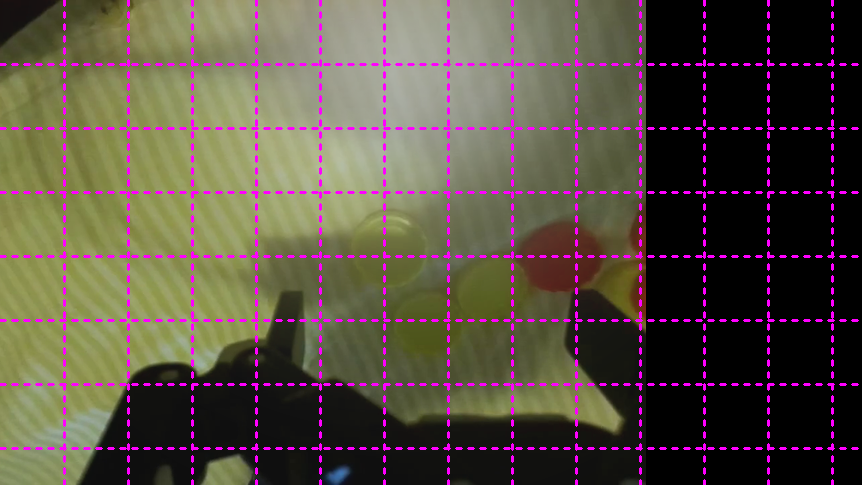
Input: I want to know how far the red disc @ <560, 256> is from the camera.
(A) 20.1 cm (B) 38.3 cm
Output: A
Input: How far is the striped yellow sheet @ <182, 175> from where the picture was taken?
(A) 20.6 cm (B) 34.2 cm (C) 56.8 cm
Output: A
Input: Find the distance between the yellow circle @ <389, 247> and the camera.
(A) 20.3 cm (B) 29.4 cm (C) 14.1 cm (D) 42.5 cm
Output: A
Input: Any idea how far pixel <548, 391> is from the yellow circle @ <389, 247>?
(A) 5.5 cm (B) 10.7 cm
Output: B
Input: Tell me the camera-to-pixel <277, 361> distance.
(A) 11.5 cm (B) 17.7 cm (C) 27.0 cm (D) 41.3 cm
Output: A
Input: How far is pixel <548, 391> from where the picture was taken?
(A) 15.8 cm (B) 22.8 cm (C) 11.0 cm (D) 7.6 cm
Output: B
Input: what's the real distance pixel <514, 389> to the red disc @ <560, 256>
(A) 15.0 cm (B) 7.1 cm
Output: B
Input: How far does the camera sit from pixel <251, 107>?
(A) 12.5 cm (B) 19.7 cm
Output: B
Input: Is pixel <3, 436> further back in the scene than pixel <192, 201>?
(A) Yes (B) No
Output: A
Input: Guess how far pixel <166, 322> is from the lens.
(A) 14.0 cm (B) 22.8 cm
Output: B
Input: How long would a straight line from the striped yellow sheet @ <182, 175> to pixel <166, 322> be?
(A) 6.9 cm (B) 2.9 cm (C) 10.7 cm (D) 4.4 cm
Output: A
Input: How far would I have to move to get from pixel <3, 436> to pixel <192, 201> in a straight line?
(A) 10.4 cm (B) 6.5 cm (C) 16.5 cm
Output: C
